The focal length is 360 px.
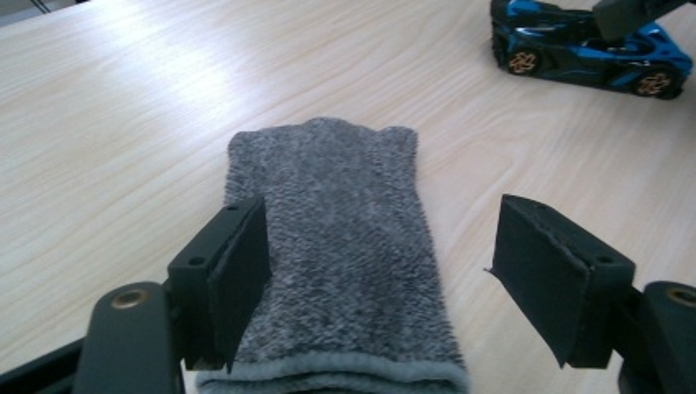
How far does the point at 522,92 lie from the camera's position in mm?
259

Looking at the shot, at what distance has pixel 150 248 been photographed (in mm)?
177

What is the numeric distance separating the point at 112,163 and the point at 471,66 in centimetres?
25.8

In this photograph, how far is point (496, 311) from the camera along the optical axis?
0.163m

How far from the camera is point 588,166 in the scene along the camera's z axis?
0.218 m

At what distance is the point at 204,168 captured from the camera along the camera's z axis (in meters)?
0.208

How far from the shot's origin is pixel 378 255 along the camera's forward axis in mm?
157

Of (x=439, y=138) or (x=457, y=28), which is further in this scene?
(x=457, y=28)

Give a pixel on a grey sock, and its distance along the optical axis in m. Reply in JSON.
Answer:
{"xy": [335, 247], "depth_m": 0.159}

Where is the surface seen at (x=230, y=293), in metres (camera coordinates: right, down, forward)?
(-0.025, 0.020, 0.075)

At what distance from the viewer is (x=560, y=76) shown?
263 millimetres

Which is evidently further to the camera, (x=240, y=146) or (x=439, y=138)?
(x=439, y=138)

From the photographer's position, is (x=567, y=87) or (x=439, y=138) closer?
(x=439, y=138)

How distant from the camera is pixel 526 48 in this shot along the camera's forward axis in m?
0.253

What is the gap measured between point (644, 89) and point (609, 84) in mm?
23

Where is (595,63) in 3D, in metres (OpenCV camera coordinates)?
(0.175, -0.095, 0.250)

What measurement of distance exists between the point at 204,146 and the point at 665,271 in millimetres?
260

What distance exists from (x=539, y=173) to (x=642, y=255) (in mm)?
66
